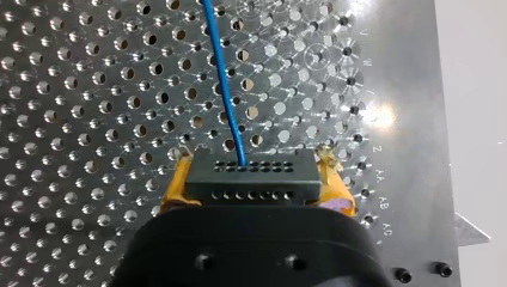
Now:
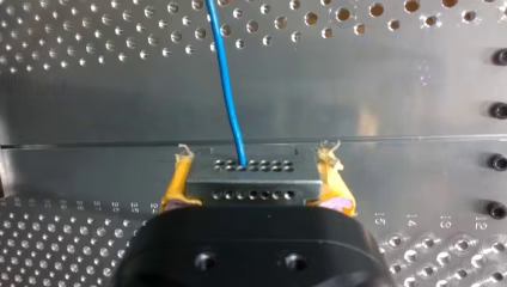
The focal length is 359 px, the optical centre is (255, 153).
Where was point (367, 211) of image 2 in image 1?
out of view
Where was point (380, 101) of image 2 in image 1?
out of view
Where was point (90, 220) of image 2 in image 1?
out of view
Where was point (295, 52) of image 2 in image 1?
out of view
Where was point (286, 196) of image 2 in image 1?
moved
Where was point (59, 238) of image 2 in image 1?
out of view
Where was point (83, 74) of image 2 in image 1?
out of view
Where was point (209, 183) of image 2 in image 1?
moved
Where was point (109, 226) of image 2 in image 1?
out of view
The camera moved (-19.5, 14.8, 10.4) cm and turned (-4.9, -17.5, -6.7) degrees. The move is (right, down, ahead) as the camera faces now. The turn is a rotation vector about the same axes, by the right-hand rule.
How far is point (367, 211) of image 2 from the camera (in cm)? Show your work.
Match in image 1: out of view, so can't triangulate
Depth ≈ 24.7 cm
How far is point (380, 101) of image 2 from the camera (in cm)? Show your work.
Match in image 1: out of view, so can't triangulate
Depth ≈ 23.6 cm
